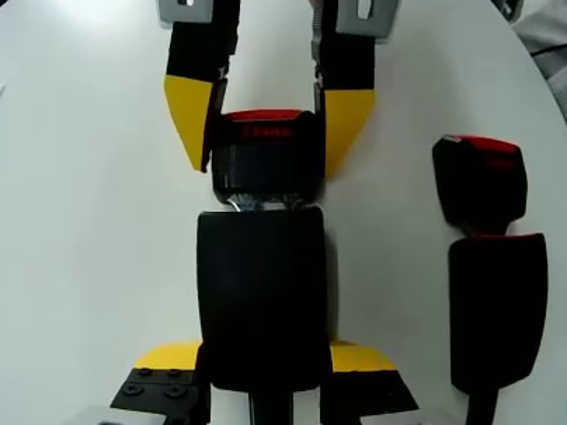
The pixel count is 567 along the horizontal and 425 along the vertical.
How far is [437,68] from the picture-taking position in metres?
0.172

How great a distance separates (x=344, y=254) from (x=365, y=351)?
54 mm

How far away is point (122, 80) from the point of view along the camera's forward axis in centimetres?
17.8

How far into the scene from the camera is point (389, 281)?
5.33 inches

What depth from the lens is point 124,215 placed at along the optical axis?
14.8 centimetres

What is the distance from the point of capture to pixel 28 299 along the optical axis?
0.438 ft

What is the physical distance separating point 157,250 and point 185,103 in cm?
7.6

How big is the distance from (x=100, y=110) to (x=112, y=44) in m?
0.077

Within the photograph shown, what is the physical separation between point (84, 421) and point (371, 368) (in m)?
0.083

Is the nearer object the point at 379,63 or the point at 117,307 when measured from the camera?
the point at 117,307

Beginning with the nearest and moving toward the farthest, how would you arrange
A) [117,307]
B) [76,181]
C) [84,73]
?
[117,307], [76,181], [84,73]

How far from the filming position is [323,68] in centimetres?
11.1

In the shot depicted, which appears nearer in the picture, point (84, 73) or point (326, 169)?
point (326, 169)

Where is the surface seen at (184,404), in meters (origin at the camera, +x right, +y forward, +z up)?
(-0.024, 0.062, -0.051)

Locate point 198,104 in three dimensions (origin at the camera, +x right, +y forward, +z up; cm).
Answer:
(-3.5, 11.5, 4.5)

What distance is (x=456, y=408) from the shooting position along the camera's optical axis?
11.3 centimetres

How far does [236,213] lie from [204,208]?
0.142 feet

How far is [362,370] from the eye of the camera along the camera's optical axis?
81 millimetres

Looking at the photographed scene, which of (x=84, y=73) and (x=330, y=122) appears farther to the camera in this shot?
(x=84, y=73)

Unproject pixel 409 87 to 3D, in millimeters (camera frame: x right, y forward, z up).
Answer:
(83, 167, 79)

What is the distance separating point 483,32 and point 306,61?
18.2 cm

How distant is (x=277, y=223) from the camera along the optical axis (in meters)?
0.111

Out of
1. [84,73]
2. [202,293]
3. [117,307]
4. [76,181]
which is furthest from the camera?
[84,73]
